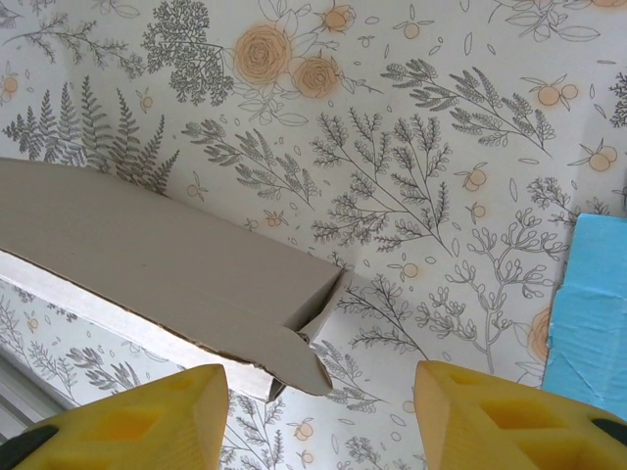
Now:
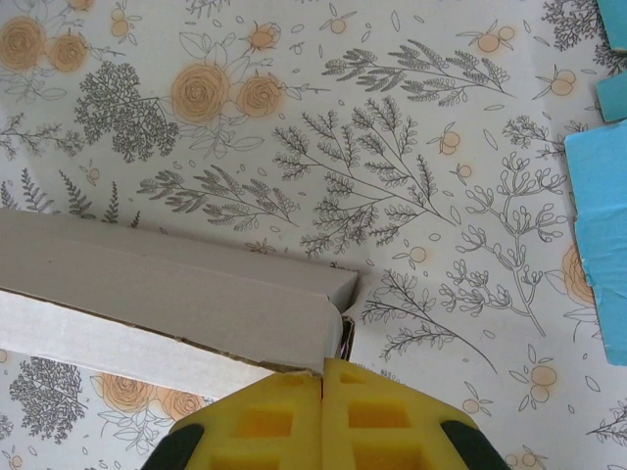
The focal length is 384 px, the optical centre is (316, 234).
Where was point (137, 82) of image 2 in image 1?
[207, 25]
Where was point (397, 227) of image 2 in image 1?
[400, 240]
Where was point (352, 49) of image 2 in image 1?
[416, 59]
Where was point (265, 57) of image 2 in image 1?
[333, 40]
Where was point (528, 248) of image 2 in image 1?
[508, 297]
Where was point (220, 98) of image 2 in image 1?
[280, 67]
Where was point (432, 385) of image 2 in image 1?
[384, 380]
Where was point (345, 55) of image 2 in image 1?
[408, 63]
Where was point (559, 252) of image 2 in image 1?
[534, 310]
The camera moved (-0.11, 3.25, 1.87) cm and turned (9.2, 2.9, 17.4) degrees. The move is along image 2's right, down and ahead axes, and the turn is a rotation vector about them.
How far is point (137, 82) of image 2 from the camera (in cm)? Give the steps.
In image 1: (207, 25)
Lens distortion: small
With the camera's turn undone = (207, 25) rotated by (-9.2, -2.9, -17.4) degrees = (147, 137)
Disparity in y = 137 − 82 = 55 px
Pixels from centre = 137 − 234 = -97 px
Depth = (focal length × move down − pixels from centre × move ahead) / disparity = (384 × 3.25 − (-97) × 1.87) / 55 = (1248 − (-181.39)) / 55 = 1429.39 / 55 = 26.0 cm
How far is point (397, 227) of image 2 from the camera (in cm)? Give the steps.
In image 1: (400, 240)
Lens distortion: small
With the camera's turn undone = (400, 240) rotated by (-9.2, -2.9, -17.4) degrees = (388, 278)
Disparity in y = 278 − 227 = 51 px
Pixels from centre = 278 − 234 = 44 px
Depth = (focal length × move down − pixels from centre × move ahead) / disparity = (384 × 3.25 − 44 × 1.87) / 51 = (1248 − 82.28) / 51 = 1165.72 / 51 = 22.9 cm
